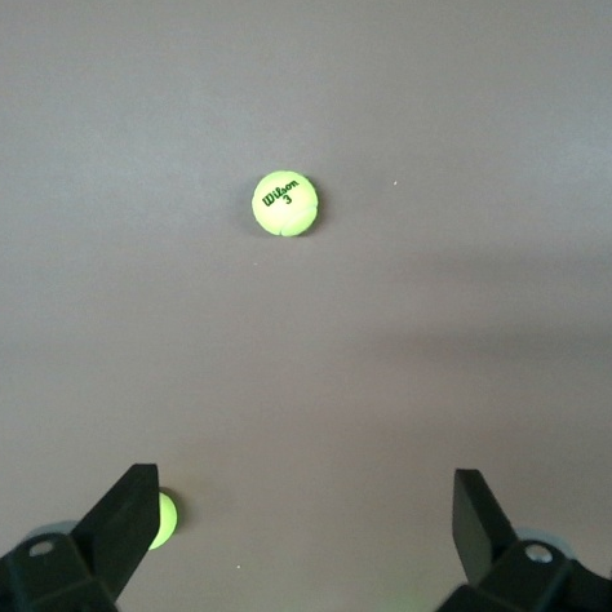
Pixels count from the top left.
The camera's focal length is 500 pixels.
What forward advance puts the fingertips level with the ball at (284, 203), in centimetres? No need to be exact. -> Roughly 36 centimetres ahead of the tips.
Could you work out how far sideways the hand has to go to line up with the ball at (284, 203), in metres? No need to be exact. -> From here, 0.04 metres to the left.
